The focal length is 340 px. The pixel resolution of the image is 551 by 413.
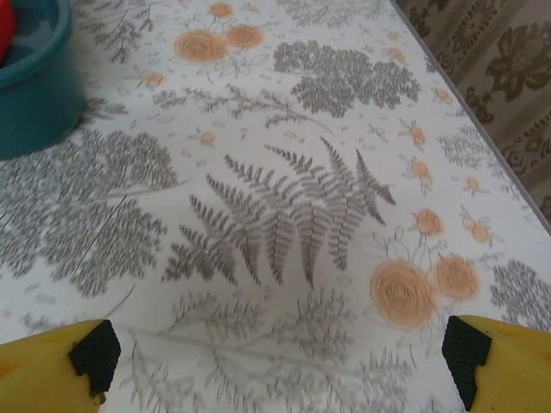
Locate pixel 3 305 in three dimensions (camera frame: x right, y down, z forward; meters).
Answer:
(-0.133, 0.048, 0.161)

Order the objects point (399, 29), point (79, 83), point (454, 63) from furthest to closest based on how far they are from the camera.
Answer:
point (454, 63)
point (399, 29)
point (79, 83)

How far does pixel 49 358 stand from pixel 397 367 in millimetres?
167

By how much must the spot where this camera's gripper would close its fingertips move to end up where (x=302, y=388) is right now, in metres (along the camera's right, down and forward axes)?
(0.011, 0.056, 0.074)

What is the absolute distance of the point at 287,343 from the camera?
17.6 centimetres

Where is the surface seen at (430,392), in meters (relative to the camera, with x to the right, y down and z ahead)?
(0.081, 0.099, 0.177)

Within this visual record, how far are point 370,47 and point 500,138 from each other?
0.163 m

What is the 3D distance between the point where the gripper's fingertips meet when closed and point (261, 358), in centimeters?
8.8

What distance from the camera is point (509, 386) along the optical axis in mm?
70

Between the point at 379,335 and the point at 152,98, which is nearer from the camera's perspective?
the point at 379,335

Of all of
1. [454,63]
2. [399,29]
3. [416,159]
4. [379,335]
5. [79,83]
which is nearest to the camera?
[379,335]

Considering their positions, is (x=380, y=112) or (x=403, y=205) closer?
(x=403, y=205)

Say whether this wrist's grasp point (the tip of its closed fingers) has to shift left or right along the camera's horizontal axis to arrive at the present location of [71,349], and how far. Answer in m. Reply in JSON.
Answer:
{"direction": "left", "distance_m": 0.047}

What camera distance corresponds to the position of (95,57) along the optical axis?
0.805 feet

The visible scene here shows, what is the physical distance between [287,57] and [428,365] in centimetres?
24.8

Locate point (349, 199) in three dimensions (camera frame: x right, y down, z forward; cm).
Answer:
(4.8, -0.5, 22.6)

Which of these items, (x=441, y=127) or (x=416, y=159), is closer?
(x=416, y=159)

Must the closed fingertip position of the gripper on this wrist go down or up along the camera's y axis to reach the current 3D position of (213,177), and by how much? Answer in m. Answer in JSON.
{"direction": "up", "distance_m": 0.054}

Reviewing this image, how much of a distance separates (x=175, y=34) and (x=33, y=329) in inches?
9.11

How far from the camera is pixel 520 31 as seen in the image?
30.2 centimetres

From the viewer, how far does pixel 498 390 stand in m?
0.074

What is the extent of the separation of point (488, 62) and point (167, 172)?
1.093 feet

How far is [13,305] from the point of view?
16.1 cm

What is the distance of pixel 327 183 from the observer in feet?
0.752

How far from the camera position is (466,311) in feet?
0.664

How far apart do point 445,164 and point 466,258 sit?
76mm

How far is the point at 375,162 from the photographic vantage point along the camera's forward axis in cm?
24.6
